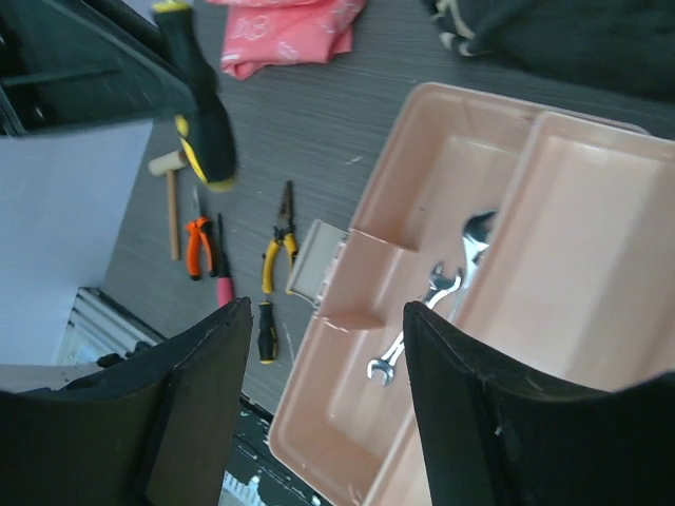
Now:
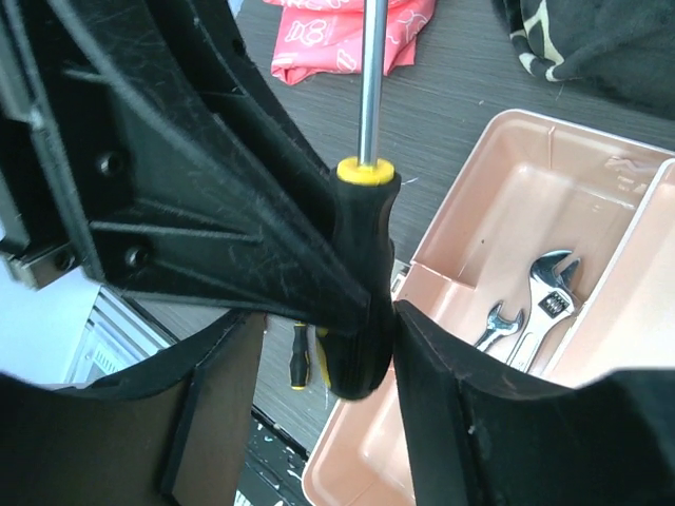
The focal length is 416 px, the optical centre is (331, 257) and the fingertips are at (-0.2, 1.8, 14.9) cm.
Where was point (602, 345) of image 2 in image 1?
[508, 284]
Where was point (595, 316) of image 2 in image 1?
[500, 259]
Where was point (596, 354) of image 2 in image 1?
[504, 293]
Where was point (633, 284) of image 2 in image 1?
[528, 227]
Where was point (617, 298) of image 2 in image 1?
[517, 241]
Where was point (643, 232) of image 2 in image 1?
[534, 180]
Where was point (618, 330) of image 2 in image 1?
[520, 269]
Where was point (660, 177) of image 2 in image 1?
[540, 129]
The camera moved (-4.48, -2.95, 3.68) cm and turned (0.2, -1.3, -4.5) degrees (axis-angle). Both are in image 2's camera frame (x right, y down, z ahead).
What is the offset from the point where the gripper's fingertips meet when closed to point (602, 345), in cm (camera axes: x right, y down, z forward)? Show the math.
Same point in image 1: (508, 284)
Lens distortion: small
Corrected for the turn = (508, 284) rotated by (-0.2, 1.3, 4.5) degrees = (517, 300)
Disparity in x = 517 − 602 = -85 px
Pixels from centre = 517 − 331 = 186 px
Depth = (focal length × move right − pixels from centre × move ahead) ÷ disparity = (416 × (-4.48) − 186 × 3.68) ÷ (-85) = (-1863.68 − 684.48) ÷ (-85) = -2548.16 ÷ (-85) = 30.0 cm
Right of the camera ≈ 19.8 cm
Down from the camera ≈ 6.4 cm
Offset = (right, down, depth) − fingertips = (19.8, 6.4, 30.0) − (-0.2, 1.8, 14.9) = (20.0, 4.6, 15.1) cm
Between the fingers? no
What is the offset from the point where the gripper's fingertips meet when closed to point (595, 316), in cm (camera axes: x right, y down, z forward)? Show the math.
Same point in image 1: (500, 259)
Lens distortion: small
Corrected for the turn = (500, 259) rotated by (-0.2, 1.3, 4.5) degrees = (510, 274)
Disparity in x = 510 − 595 = -85 px
Pixels from centre = 510 − 331 = 179 px
Depth = (focal length × move right − pixels from centre × move ahead) ÷ disparity = (416 × (-4.48) − 179 × 3.68) ÷ (-85) = (-1863.68 − 658.72) ÷ (-85) = -2522.4 ÷ (-85) = 29.7 cm
Right of the camera ≈ 19.1 cm
Down from the camera ≈ 4.3 cm
Offset = (right, down, depth) − fingertips = (19.1, 4.3, 29.7) − (-0.2, 1.8, 14.9) = (19.3, 2.5, 14.8) cm
Between the fingers? no
